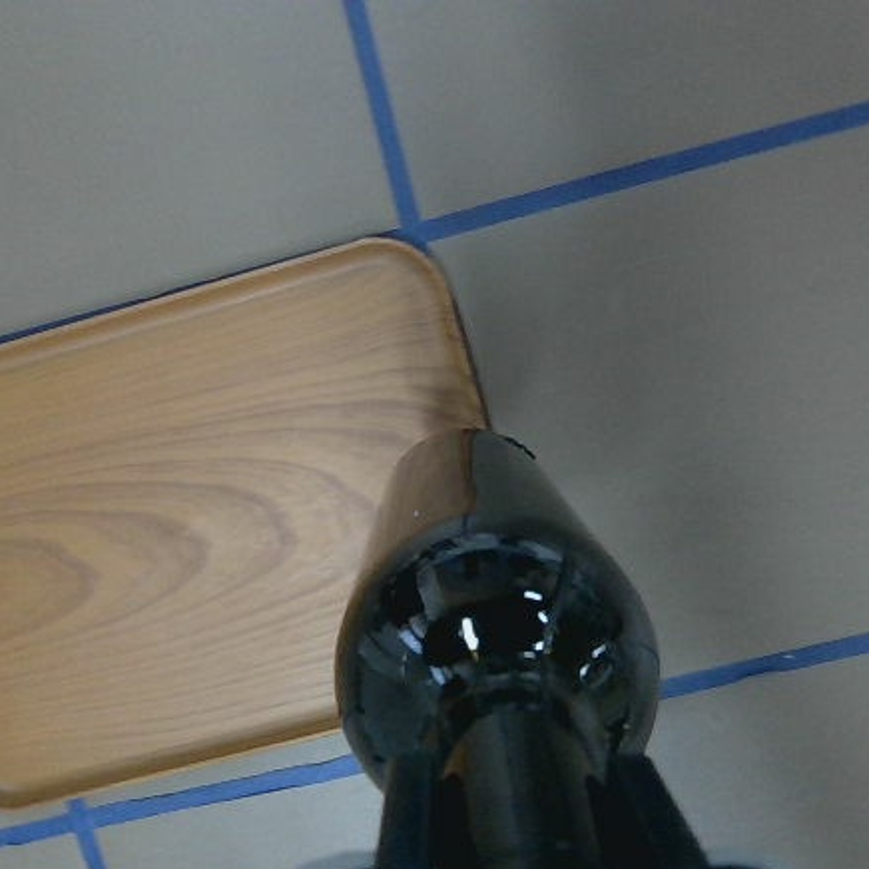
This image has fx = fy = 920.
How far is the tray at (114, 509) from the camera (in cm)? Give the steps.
True span ≈ 22.7 cm
Opposite edges: (122, 309), (252, 749)
Span in the image = √((252 - 122)² + (749 - 309)²) = 459 px
Distance from the camera = focal length × true span / span in the image = 920 × 22.7 / 459 = 45.5 cm
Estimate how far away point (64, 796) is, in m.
0.462
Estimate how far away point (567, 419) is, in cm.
44.1
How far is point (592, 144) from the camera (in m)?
0.425
